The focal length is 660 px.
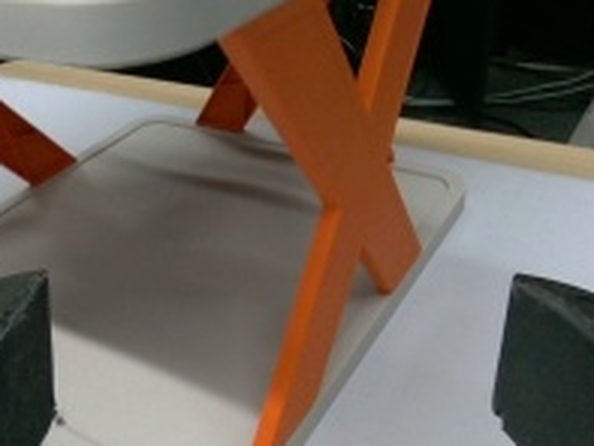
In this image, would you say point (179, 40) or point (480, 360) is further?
point (480, 360)

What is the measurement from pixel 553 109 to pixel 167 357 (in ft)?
6.446

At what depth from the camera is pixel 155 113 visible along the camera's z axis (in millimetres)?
511

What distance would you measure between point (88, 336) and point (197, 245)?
0.082 meters

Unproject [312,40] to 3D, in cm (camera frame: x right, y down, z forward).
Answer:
(0.3, -4.8, 17.7)

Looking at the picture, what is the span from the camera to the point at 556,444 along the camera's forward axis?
88 mm

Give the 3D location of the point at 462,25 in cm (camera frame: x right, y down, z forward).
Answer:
(39.7, -48.0, 169.6)

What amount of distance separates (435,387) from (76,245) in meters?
0.200

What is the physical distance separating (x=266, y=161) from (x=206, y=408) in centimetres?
20.2

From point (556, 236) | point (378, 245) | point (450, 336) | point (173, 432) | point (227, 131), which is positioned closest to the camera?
point (173, 432)

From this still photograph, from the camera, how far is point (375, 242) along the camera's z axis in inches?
10.25

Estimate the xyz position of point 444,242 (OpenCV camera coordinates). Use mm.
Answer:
(76, 11, 357)

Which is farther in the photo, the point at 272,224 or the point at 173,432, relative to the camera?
the point at 272,224

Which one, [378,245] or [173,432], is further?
[378,245]

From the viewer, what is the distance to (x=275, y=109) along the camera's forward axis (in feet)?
0.566

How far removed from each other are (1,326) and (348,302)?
23.5 cm

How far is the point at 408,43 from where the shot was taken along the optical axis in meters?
0.238

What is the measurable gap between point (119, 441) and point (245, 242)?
0.136 m

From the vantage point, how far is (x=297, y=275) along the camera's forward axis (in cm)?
32.0

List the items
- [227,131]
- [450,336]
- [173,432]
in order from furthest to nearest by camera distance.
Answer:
[227,131] → [450,336] → [173,432]

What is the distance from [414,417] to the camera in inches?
10.24

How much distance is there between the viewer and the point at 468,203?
0.388 meters

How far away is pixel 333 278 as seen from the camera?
0.229m
